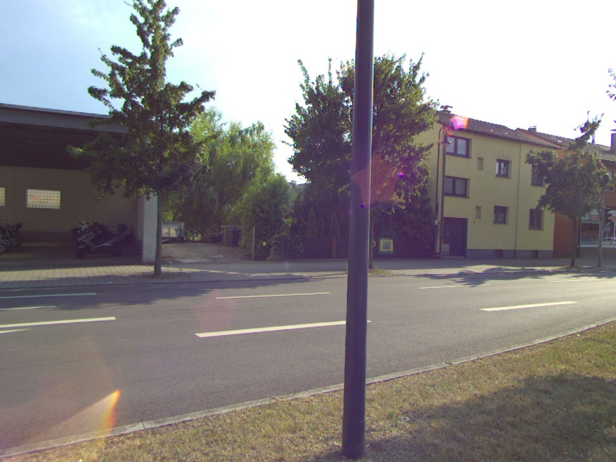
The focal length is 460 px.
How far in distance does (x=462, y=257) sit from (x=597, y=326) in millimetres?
17899

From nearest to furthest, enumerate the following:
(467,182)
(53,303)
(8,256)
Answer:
(53,303) → (8,256) → (467,182)

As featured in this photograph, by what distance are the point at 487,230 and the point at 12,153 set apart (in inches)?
1072

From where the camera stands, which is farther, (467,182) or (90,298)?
(467,182)

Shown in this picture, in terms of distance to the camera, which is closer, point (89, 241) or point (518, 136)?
point (89, 241)

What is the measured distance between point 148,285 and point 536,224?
2655 centimetres

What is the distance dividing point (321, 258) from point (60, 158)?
16.5m

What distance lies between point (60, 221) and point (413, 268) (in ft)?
86.6

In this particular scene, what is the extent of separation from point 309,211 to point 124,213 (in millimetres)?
16047

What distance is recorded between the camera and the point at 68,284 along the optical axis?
38.4 ft

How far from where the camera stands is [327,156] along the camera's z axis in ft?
54.4

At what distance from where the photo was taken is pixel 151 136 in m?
13.9

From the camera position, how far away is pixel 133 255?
62.5 feet

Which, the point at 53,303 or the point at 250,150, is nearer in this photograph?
the point at 53,303

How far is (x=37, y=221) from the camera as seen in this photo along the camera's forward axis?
1284 inches

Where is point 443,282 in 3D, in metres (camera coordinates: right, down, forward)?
(4.06, 1.50, 13.70)

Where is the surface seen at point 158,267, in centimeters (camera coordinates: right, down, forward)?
(-494, 118, 1540)

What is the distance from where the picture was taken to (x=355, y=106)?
2663mm

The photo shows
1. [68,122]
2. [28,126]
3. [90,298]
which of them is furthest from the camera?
[28,126]

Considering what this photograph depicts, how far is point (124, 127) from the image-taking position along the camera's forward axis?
1407 cm

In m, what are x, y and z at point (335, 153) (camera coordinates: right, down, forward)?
(0.99, -2.72, 16.81)

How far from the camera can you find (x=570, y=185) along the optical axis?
23218 millimetres

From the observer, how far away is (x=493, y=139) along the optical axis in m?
27.4
